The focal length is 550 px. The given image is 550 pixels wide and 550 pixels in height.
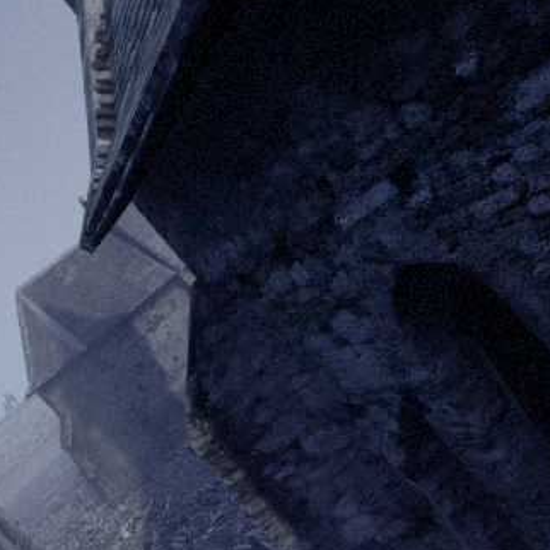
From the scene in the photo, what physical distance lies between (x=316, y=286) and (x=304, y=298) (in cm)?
23

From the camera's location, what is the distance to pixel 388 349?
419 cm

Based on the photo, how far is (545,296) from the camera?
309 centimetres

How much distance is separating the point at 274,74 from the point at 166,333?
79.5ft

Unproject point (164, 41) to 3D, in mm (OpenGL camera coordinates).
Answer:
(-550, 1103, -2718)

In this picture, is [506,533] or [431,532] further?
[431,532]

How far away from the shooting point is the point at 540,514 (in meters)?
4.21

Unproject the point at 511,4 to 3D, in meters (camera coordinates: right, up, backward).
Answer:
(0.87, 1.01, -2.42)

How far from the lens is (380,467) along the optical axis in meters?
5.37

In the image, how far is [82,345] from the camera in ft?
78.9

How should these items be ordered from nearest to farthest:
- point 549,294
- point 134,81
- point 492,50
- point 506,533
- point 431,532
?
point 492,50, point 549,294, point 134,81, point 506,533, point 431,532

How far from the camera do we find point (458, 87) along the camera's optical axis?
2.73 meters

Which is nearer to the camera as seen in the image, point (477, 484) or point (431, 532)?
point (477, 484)

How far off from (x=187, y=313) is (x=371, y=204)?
971 inches

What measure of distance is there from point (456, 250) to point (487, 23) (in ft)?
3.83

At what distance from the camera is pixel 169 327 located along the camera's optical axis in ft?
87.8

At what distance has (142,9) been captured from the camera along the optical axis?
4180 millimetres

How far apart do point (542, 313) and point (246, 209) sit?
208 centimetres

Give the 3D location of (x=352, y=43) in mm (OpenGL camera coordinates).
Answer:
(343, 1104, -2924)

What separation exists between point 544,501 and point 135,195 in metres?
4.23

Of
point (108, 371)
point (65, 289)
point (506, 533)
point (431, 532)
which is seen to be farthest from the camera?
point (65, 289)

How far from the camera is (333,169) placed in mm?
3485
